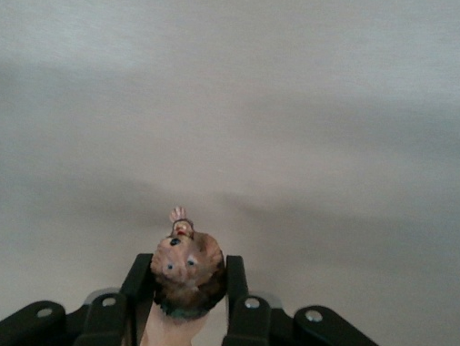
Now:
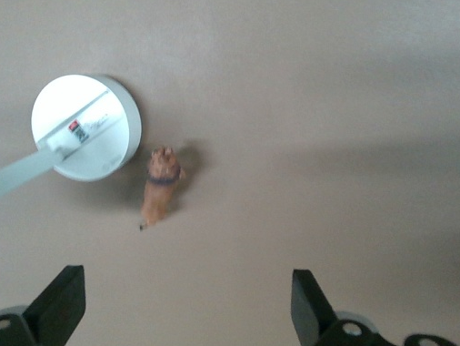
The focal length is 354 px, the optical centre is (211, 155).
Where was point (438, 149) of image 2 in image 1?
[318, 188]
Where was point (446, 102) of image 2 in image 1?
[340, 120]
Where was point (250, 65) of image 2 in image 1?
[64, 0]
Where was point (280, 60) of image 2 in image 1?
[110, 2]
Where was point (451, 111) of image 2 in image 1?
[344, 135]
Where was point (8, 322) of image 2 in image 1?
on the gripper
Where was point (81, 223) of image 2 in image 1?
out of view
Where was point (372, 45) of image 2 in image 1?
[247, 9]
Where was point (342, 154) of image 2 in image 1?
[183, 168]
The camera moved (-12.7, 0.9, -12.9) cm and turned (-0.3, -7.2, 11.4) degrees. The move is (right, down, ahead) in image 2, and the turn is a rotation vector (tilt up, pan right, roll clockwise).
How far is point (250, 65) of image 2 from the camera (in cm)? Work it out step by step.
In image 1: (64, 0)
Lens distortion: small
Corrected for the turn = (64, 0) rotated by (0.3, 7.2, -11.4) degrees = (87, 32)
Parallax in x = 87 - 250 = -163 px
Pixels from centre = 87 - 211 = -124 px
Depth = (focal length * move right - pixels from centre * move ahead) / parallax = (354 * (-12.7) - (-124) * (-12.9)) / (-163) = (-4495.8 - 1599.6) / (-163) = -6095.4 / (-163) = 37.4 cm
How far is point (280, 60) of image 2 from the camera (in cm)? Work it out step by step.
In image 1: (110, 2)
Lens distortion: small
Corrected for the turn = (110, 2) rotated by (0.3, 7.2, -11.4) degrees = (129, 23)
Parallax in x = 129 - 280 = -151 px
Pixels from centre = 129 - 211 = -82 px
Depth = (focal length * move right - pixels from centre * move ahead) / parallax = (354 * (-12.7) - (-82) * (-12.9)) / (-151) = (-4495.8 - 1057.8) / (-151) = -5553.6 / (-151) = 36.8 cm
